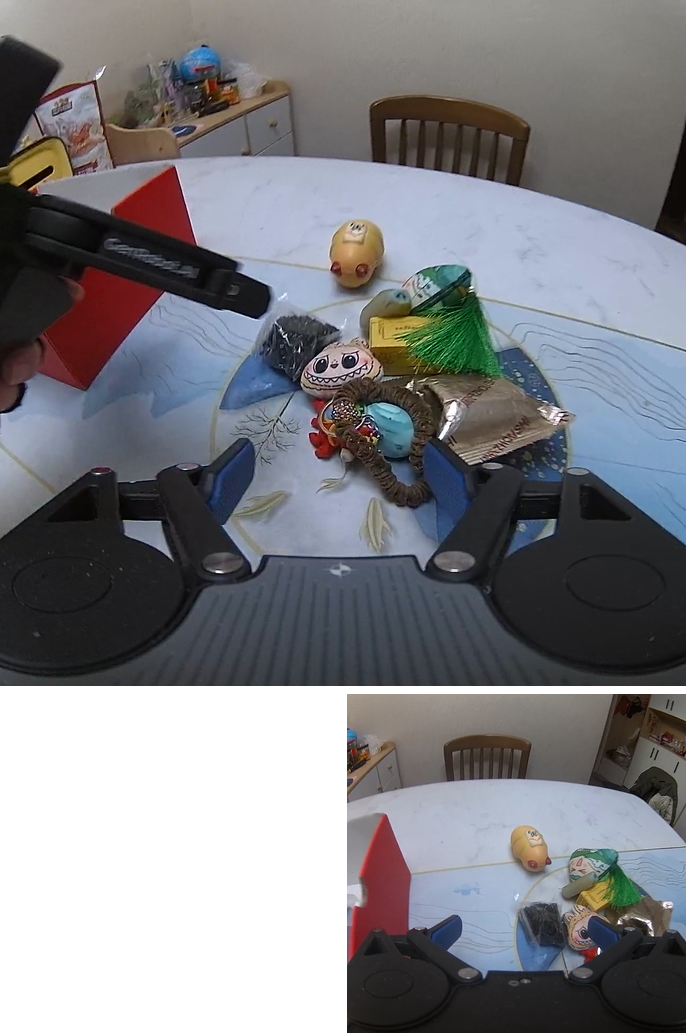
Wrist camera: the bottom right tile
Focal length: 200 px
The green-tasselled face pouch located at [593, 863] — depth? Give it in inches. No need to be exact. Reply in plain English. The green-tasselled face pouch located at [593, 863] lies at roughly 9 inches from the camera.
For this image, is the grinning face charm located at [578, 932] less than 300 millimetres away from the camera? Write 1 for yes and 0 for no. 1
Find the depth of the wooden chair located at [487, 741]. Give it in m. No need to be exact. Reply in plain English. From where the picture was taken, the wooden chair located at [487, 741] is about 0.84 metres away.
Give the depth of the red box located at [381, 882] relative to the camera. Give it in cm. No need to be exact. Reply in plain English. The z-distance from the camera to the red box located at [381, 882] is 15 centimetres.
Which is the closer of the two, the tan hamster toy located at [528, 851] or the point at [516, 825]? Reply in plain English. The nearer to the camera, of the tan hamster toy located at [528, 851] and the point at [516, 825], is the tan hamster toy located at [528, 851].
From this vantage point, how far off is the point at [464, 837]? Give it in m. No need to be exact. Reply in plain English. The point at [464, 837] sits 0.32 metres from the camera.
